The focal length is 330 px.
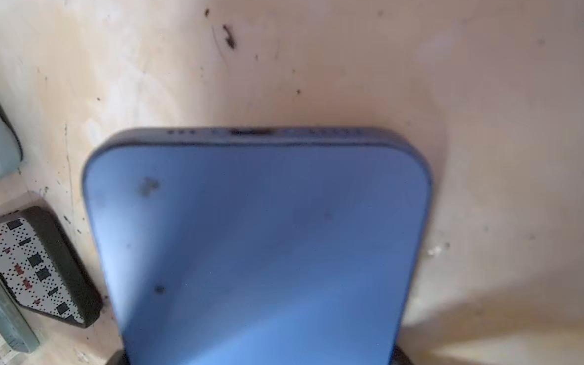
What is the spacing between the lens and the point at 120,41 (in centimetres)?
9.6

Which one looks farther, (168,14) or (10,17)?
(10,17)

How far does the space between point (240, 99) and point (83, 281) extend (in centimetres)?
15.9

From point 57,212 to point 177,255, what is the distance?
145 mm

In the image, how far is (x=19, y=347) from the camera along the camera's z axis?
332mm

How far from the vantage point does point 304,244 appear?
0.069 m

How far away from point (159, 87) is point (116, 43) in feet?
0.065

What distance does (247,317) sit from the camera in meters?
0.077

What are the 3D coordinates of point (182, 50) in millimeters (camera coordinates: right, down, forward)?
(-30, -34, 87)

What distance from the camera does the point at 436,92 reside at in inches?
2.60

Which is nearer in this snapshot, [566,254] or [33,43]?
[566,254]

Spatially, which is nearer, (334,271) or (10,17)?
(334,271)

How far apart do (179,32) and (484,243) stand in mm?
85

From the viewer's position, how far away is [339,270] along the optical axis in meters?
0.072

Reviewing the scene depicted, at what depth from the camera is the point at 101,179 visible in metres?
0.060

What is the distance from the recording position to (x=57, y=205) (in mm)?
164

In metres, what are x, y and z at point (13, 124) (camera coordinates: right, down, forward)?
(-0.141, -0.027, 0.151)

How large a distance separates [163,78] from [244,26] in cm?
3.2

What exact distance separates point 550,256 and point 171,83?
0.314ft

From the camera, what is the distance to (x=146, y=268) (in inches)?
2.73

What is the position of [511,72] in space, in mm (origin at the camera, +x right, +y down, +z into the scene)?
(36, -17, 60)
